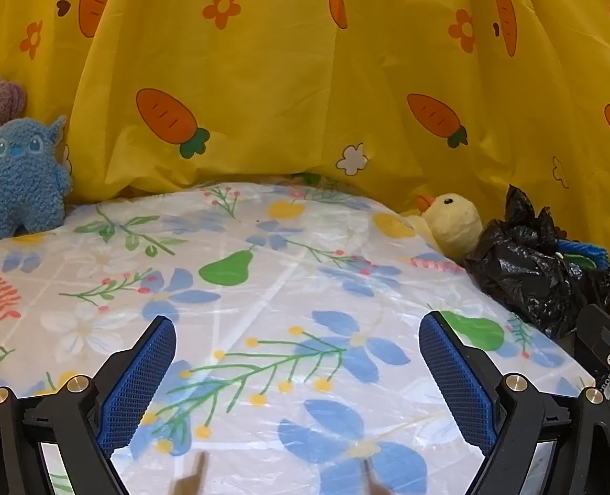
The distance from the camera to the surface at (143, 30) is 40.5 cm.
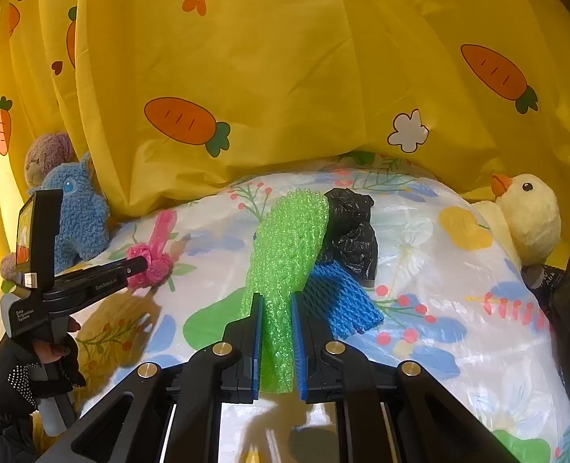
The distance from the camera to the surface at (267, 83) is 27.7 cm.
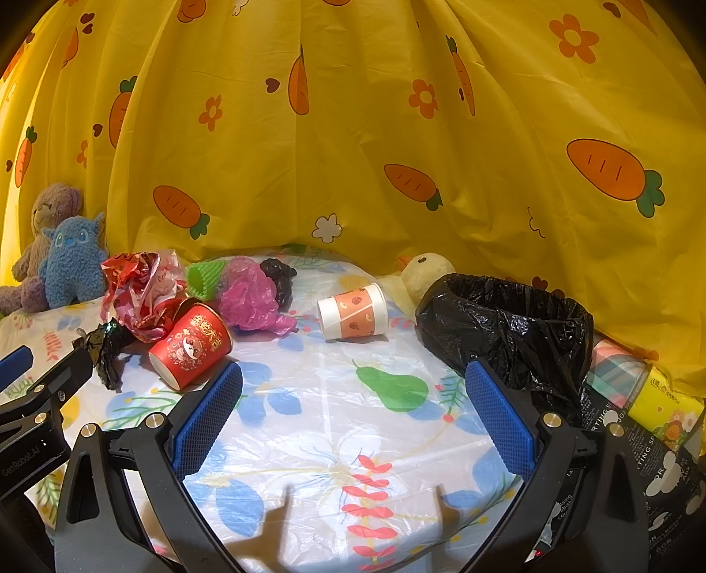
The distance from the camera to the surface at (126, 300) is 22.1 cm.
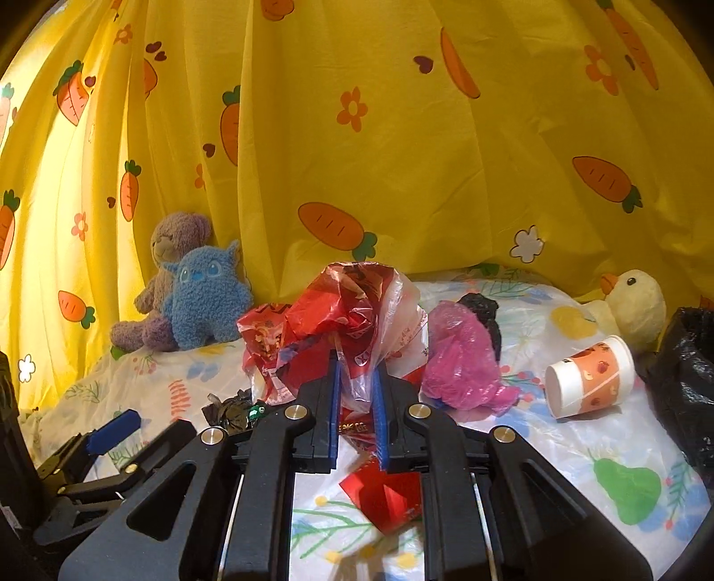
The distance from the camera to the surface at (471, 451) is 6.4 cm.
